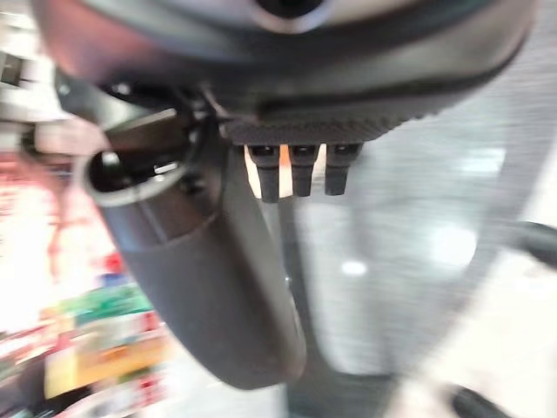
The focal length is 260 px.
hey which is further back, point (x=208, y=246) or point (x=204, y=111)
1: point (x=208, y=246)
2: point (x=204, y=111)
1

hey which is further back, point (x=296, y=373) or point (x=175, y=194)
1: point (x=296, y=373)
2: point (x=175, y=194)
1

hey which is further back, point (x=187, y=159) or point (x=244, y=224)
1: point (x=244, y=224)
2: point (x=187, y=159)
1

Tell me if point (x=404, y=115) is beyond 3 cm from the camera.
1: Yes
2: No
1

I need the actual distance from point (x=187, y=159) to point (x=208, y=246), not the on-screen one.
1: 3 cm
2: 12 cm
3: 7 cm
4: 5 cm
1

